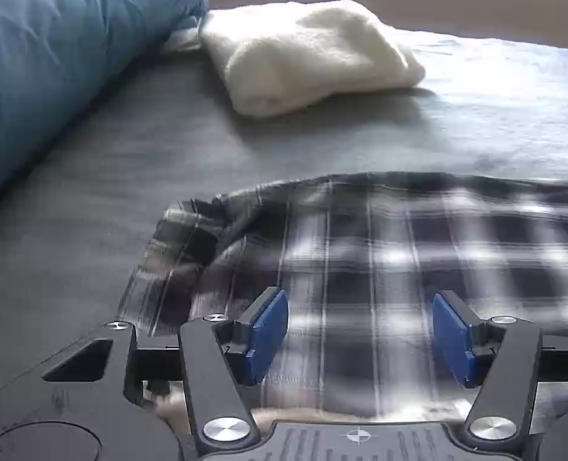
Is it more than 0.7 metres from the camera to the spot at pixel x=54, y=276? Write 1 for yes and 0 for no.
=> 0
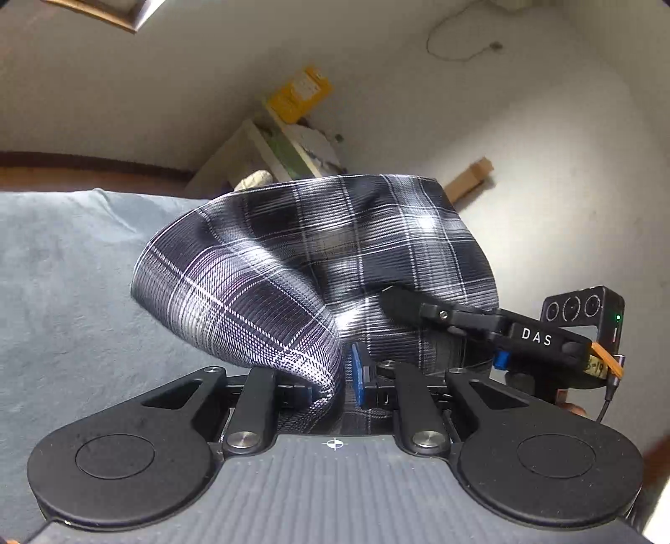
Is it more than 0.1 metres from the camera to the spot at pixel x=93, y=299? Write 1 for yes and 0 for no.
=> 1
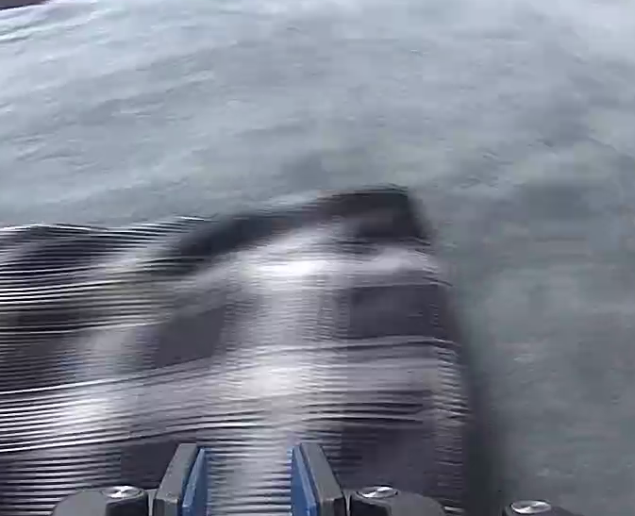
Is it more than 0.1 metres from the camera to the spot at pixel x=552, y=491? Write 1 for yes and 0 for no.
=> 1
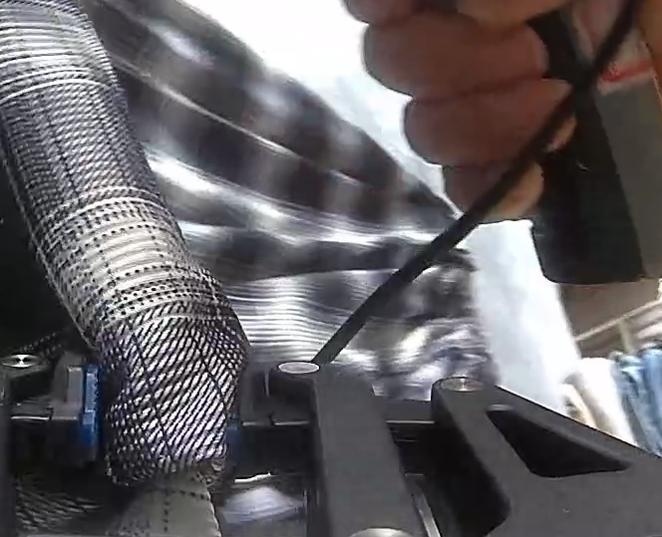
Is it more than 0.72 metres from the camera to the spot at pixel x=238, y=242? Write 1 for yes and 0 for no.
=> 0
